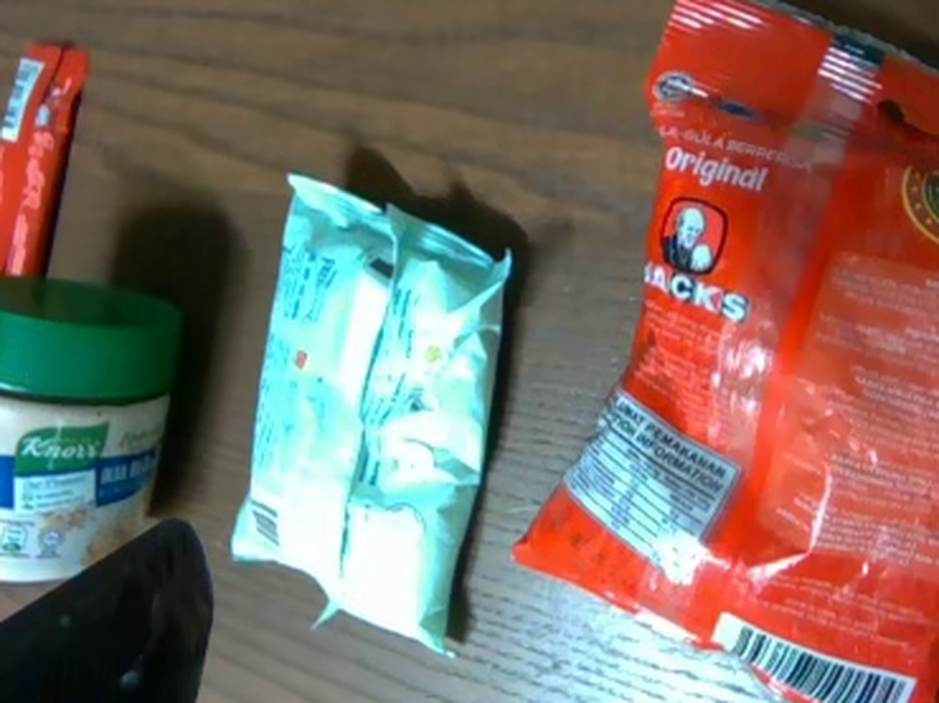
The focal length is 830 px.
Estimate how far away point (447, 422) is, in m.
0.231
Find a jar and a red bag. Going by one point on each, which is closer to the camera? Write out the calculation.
Jar: pixel (39, 432), depth ≈ 24.0 cm
Red bag: pixel (848, 381), depth ≈ 16.9 cm
Depths: 16.9 < 24.0
Answer: red bag
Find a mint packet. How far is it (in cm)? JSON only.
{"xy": [387, 407], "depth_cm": 23.4}
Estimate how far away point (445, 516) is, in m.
0.234
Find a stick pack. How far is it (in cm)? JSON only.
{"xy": [24, 156], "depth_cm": 32.1}
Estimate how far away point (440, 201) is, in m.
0.253
